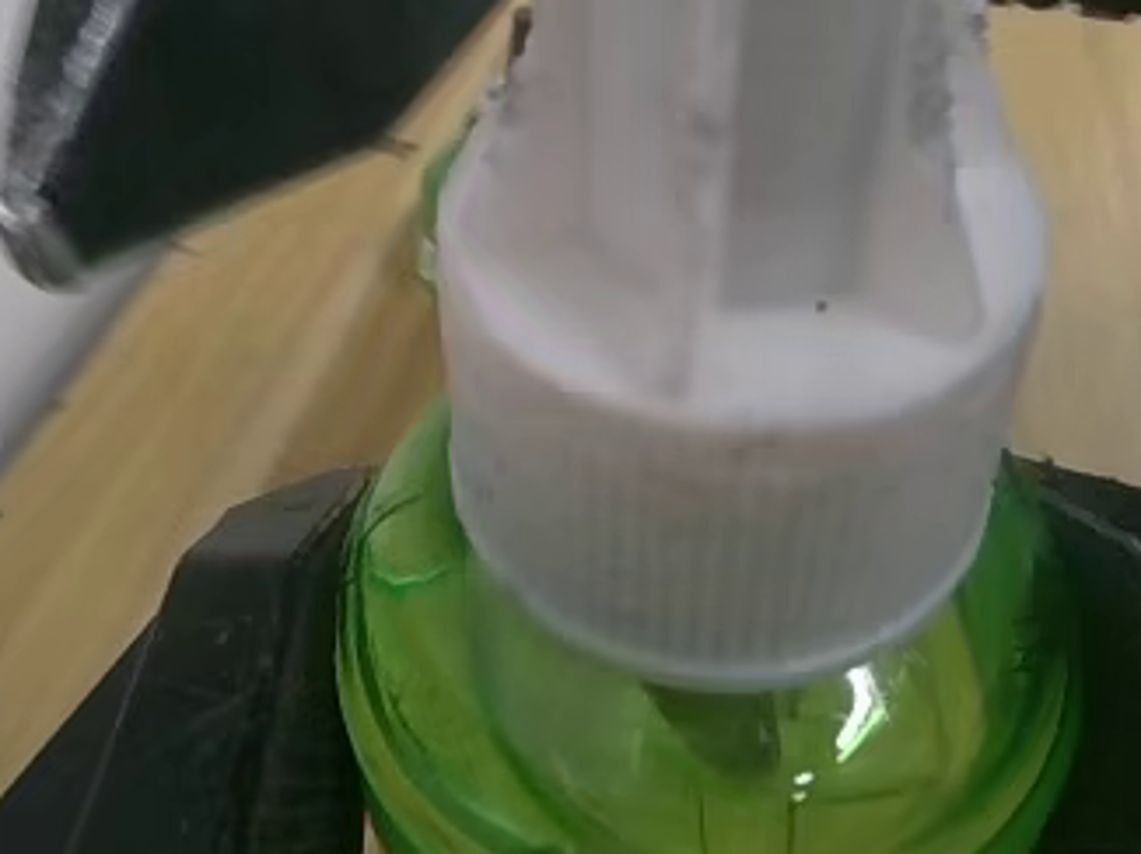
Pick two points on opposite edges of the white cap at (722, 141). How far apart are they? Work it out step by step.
Real size ≈ 2.2 cm
Opposite edges: (470, 141), (1006, 141)
Size in the image = 1006 - 470 = 536 px
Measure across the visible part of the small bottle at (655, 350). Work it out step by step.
Real size ≈ 2.5 cm
Opposite edges: (448, 365), (1031, 324)
Size in the image = sqrt((1031 - 448)^2 + (365 - 324)^2) = 584 px
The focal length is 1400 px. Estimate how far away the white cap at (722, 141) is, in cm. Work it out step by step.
Depth = focal length * real size / size in the image = 1400 * 2.2 / 536 = 5.7 cm
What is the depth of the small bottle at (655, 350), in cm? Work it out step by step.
Depth = focal length * real size / size in the image = 1400 * 2.5 / 584 = 6.0 cm
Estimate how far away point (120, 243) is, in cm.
6.7
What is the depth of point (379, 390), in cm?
33.1
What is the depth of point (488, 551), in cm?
6.6
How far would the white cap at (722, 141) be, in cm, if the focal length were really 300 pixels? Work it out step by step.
Depth = focal length * real size / size in the image = 300 * 2.2 / 536 = 1.2 cm
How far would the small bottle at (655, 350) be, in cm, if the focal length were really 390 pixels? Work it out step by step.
Depth = focal length * real size / size in the image = 390 * 2.5 / 584 = 1.7 cm
